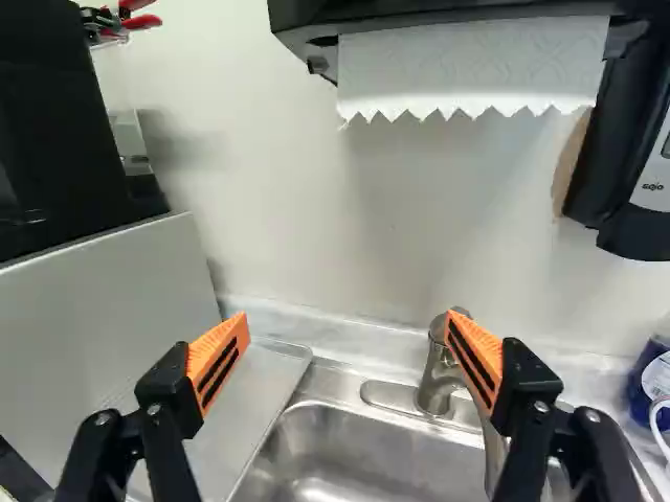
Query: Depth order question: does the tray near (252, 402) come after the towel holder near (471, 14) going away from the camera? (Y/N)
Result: Y.
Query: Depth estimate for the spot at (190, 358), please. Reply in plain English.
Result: The distance between the lens and the spot at (190, 358) is 131 mm.
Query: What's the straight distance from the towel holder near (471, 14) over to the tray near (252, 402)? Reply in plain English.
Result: The direct distance between the towel holder near (471, 14) and the tray near (252, 402) works out to 582 mm.
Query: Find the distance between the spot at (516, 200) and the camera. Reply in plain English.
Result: In camera coordinates, the spot at (516, 200) has a depth of 381 mm.
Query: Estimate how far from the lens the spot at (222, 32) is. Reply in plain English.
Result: The camera sees the spot at (222, 32) at a depth of 398 mm.
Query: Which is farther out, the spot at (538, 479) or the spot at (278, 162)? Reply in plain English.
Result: Between the spot at (538, 479) and the spot at (278, 162), the more distant from the lens is the spot at (278, 162).
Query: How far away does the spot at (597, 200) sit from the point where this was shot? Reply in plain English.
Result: The spot at (597, 200) sits 304 mm from the camera.
